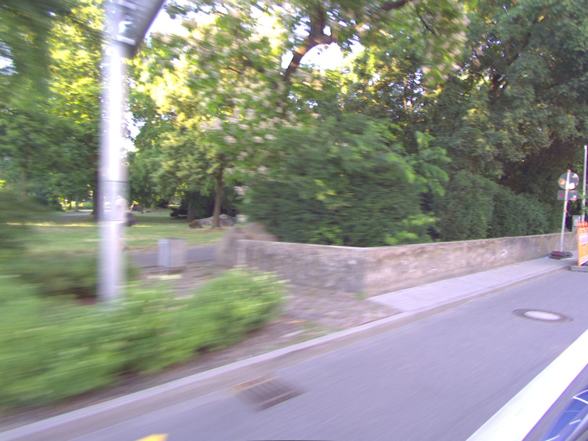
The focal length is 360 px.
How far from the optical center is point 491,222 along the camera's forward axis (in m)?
14.4

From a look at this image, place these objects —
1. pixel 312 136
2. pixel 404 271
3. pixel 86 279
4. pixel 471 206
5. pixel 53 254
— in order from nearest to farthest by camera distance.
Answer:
1. pixel 86 279
2. pixel 53 254
3. pixel 404 271
4. pixel 312 136
5. pixel 471 206

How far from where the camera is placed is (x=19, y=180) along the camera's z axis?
5484mm

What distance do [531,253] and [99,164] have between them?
3010 cm

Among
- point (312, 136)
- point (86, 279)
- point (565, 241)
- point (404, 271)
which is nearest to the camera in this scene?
point (86, 279)

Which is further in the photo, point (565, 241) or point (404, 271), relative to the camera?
point (565, 241)

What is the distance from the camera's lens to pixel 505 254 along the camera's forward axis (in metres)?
10.1

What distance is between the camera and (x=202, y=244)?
13808 millimetres

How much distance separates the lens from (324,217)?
7.69 meters

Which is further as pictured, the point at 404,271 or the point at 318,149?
the point at 318,149

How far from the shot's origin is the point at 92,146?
30.3 meters

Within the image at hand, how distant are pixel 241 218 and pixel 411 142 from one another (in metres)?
9.55

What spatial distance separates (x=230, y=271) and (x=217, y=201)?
52.9 ft

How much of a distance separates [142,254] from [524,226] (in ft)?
47.1

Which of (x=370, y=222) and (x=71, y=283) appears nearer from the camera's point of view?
(x=71, y=283)

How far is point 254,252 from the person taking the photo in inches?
268

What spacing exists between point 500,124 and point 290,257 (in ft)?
32.3

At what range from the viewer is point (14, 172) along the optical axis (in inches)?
193

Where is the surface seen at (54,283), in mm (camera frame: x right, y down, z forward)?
(-3187, 802, 4853)

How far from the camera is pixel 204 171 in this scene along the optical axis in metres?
19.6

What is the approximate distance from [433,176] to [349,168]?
19.1 feet

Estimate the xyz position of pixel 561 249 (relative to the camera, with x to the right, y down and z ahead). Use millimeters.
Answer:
(9325, 961, 12774)

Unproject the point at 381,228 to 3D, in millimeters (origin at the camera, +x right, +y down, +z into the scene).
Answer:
(1905, 166, 7931)
